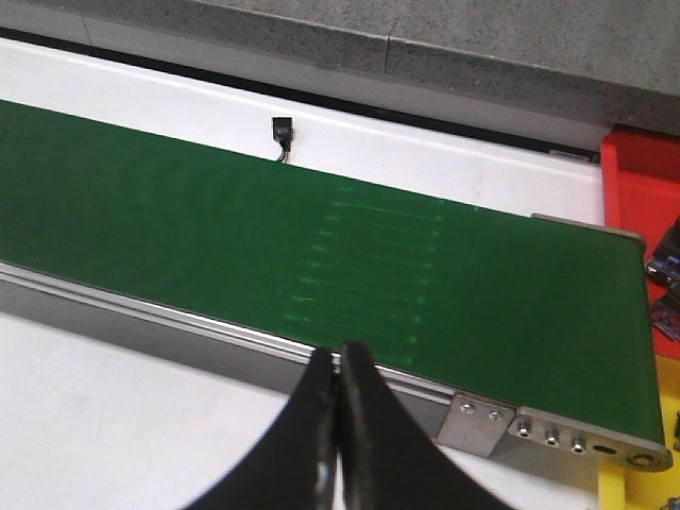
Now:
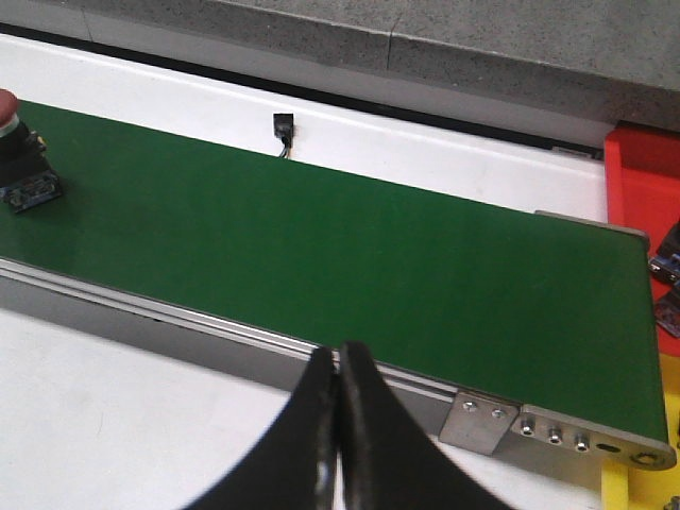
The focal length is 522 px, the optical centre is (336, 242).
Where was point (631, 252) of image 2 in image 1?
[627, 254]
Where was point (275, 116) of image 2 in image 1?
[274, 120]
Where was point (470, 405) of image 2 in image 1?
[467, 407]
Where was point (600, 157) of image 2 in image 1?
[597, 160]
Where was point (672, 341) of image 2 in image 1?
[668, 343]
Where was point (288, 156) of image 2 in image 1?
[287, 160]
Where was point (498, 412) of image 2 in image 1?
[495, 414]
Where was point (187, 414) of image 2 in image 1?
[186, 417]
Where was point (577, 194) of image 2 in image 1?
[574, 197]
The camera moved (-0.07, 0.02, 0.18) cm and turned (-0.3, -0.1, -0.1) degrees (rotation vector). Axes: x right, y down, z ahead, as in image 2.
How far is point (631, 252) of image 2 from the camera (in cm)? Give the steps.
Match in image 1: (627, 254)
Lens distortion: small
Corrected for the turn = (627, 254) rotated by (0.3, 0.1, 0.1) degrees = (628, 252)
Disparity in x = 628 − 631 = -3 px, too small to triangulate
Estimated depth ≈ 35.4 cm
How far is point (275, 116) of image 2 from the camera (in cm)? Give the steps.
Match in image 1: (274, 120)
Lens distortion: small
Corrected for the turn = (274, 120) rotated by (0.3, 0.1, 0.1) degrees = (275, 117)
Disparity in y = 117 − 116 = 1 px, too small to triangulate
Estimated depth ≈ 53.0 cm
